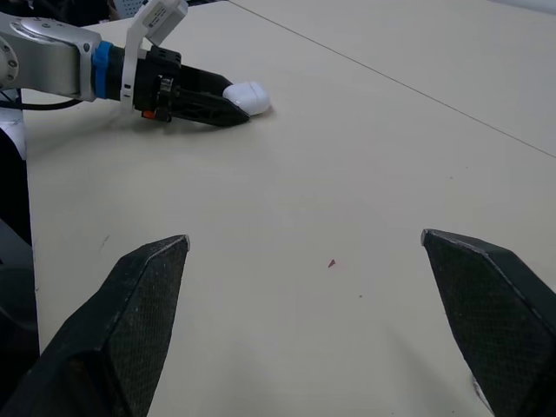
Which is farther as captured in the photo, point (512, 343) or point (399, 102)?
point (399, 102)

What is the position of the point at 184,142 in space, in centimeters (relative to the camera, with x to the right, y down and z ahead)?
(-8.7, -6.2, 31.1)

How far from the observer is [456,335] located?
85 mm

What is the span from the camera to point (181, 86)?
329 mm

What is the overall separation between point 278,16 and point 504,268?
63.9 cm

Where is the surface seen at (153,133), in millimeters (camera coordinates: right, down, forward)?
(-120, -74, 323)

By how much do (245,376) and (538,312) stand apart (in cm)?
12.7

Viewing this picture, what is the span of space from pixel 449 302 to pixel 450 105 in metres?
0.315

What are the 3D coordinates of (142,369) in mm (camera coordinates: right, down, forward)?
(-28, 32, 68)

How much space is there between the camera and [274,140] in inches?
12.36

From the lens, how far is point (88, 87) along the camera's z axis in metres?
0.300

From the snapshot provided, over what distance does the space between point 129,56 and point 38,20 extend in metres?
0.081

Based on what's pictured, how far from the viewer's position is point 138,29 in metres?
0.287

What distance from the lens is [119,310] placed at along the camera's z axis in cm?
6.2

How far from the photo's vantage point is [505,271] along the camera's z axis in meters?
0.069

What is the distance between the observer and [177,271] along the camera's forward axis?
94 millimetres

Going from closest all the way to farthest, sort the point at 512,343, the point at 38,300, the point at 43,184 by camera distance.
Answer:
the point at 512,343 < the point at 38,300 < the point at 43,184

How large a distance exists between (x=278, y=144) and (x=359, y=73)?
17.8 centimetres

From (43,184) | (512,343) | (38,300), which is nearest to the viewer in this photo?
(512,343)

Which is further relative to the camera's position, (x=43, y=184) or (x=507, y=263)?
(x=43, y=184)

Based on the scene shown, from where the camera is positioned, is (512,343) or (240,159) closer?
(512,343)

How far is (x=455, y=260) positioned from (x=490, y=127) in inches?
11.21

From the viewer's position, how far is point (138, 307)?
68 mm
